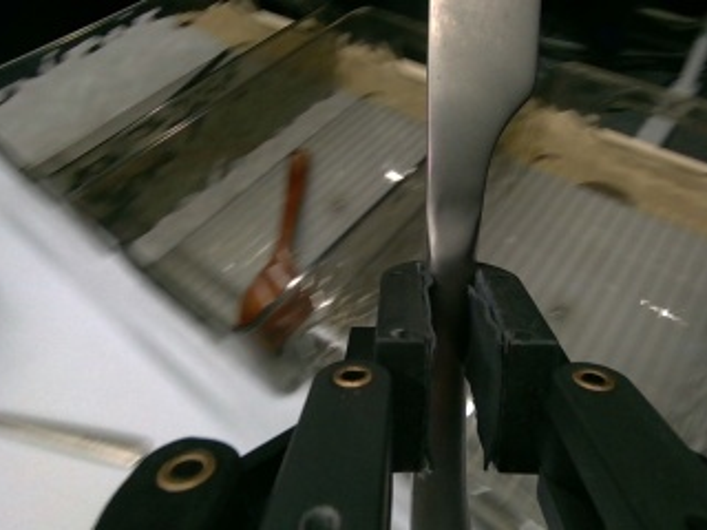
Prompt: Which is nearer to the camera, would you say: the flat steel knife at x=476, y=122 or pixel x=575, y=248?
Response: The flat steel knife at x=476, y=122, by the look of it.

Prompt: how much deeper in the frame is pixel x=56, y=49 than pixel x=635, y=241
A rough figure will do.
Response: Roughly 113mm farther from the camera.

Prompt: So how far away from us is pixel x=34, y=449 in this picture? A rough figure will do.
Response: The depth is 280mm.

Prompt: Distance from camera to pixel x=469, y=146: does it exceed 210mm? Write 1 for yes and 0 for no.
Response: 0

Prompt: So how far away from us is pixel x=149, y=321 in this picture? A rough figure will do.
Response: The camera is 319mm from pixel x=149, y=321.

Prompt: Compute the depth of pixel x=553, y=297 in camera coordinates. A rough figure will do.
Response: Pixel x=553, y=297 sits about 283mm away.

